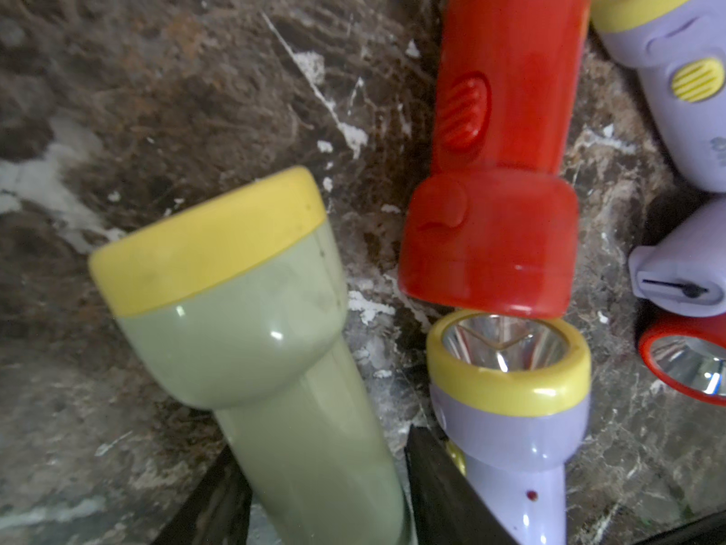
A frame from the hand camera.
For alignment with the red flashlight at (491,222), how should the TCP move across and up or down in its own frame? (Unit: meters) 0.039 meters right, 0.065 meters up
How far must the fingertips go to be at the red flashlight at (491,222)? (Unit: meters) 0.076 meters
